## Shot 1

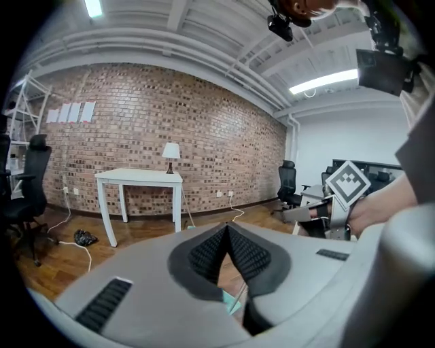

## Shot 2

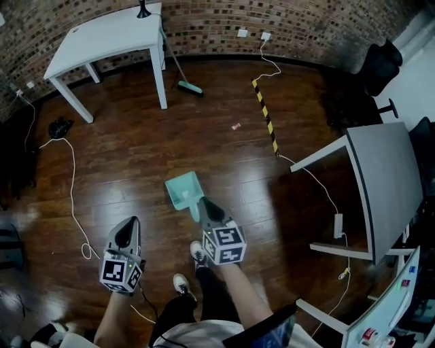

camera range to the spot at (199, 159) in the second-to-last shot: 5.1 ft.
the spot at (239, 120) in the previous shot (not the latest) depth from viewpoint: 6.0 ft.
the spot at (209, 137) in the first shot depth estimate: 5.2 ft.
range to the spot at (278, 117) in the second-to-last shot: 7.4 ft.
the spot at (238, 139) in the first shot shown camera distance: 6.2 ft.
